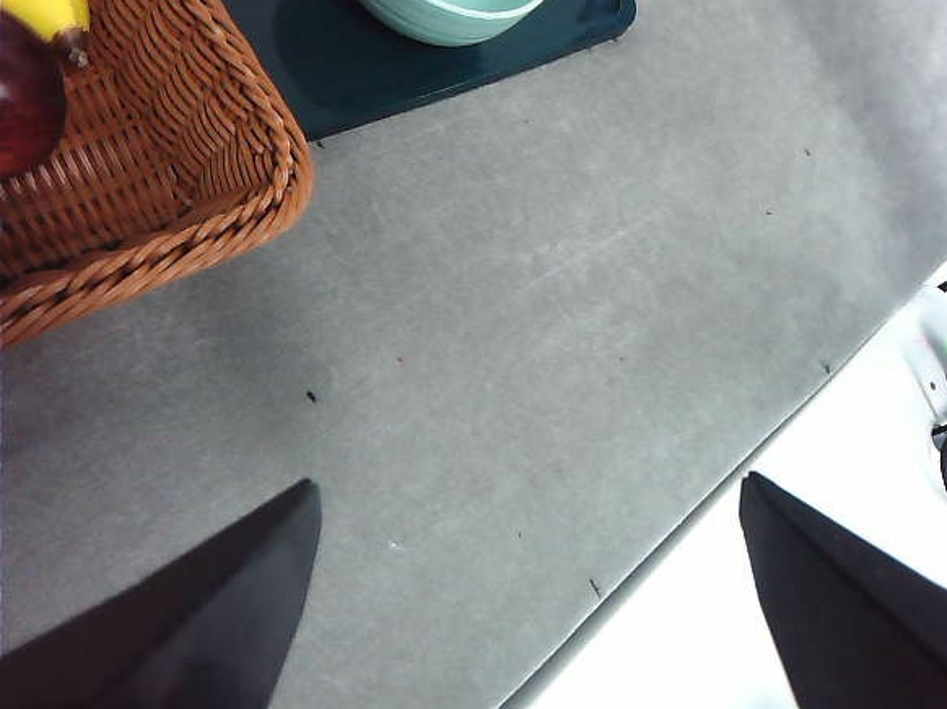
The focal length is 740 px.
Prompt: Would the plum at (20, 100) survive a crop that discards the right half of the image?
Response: Yes.

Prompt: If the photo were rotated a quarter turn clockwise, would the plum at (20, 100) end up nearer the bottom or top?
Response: Top.

